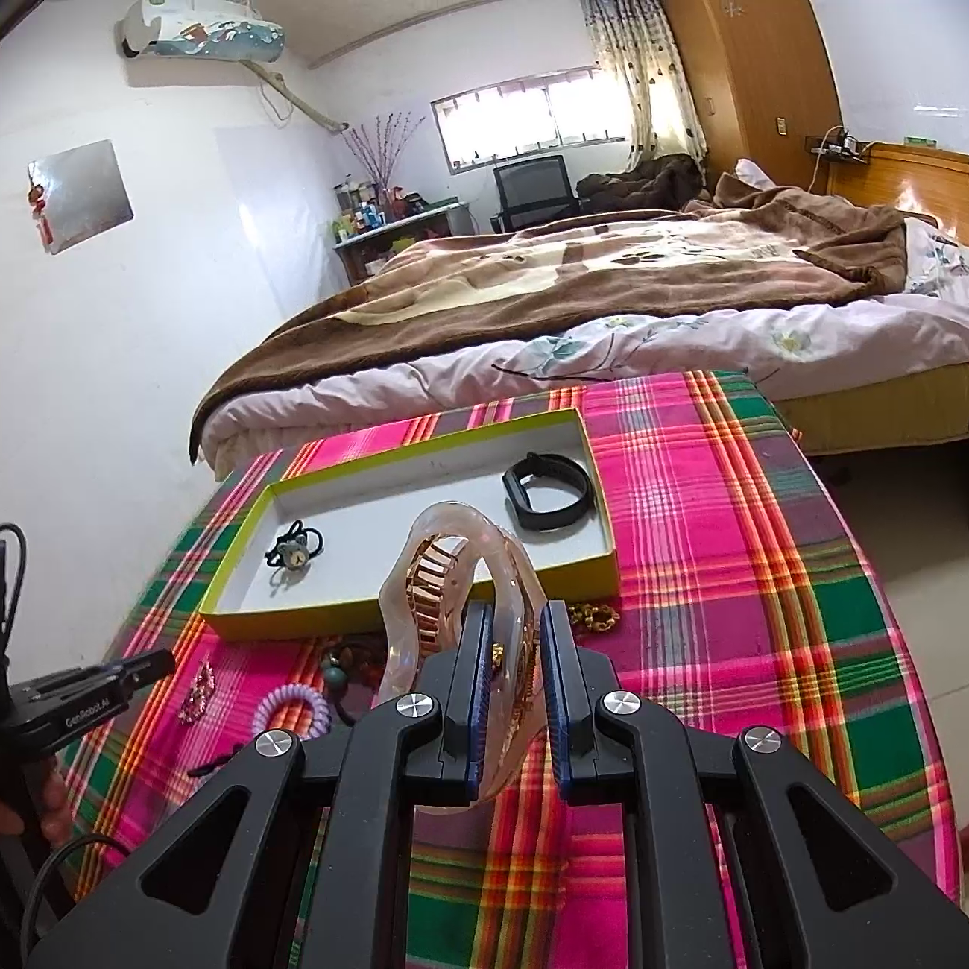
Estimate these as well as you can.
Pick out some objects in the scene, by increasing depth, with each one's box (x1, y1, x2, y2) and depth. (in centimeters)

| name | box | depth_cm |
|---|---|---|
| purple coiled hair tie | [251, 684, 332, 739] | 21.3 |
| pink beaded hair clip | [177, 660, 215, 726] | 23.8 |
| black hair tie | [265, 520, 324, 571] | 30.6 |
| black hair tie | [503, 452, 595, 532] | 31.3 |
| shallow green white box | [200, 409, 619, 641] | 35.8 |
| brown blanket | [190, 175, 906, 461] | 96.1 |
| brown blanket | [577, 154, 704, 212] | 189.2 |
| black office chair | [494, 155, 581, 232] | 224.9 |

